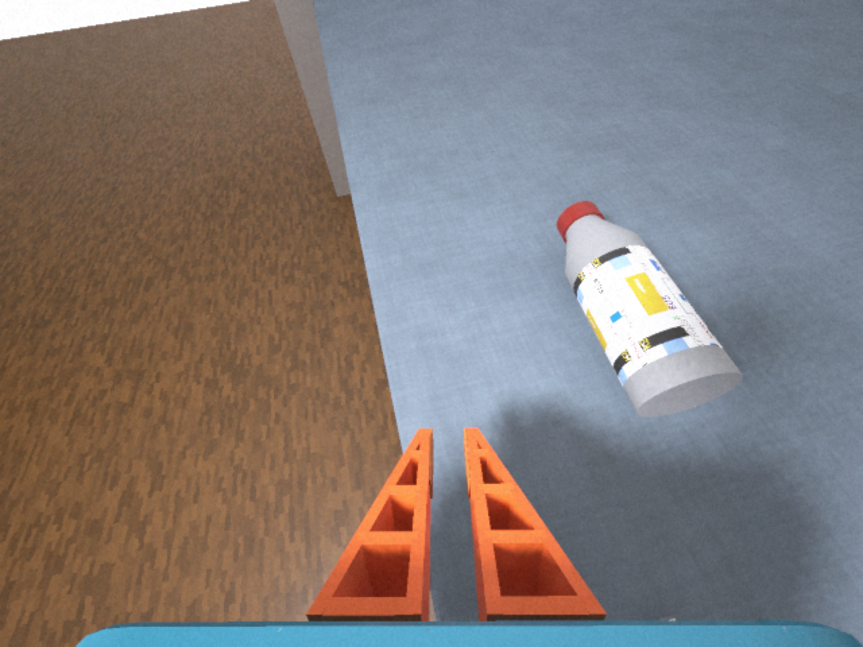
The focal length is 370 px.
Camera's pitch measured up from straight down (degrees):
35
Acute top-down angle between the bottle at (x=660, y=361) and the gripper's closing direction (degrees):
81
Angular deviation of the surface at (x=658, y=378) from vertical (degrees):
40
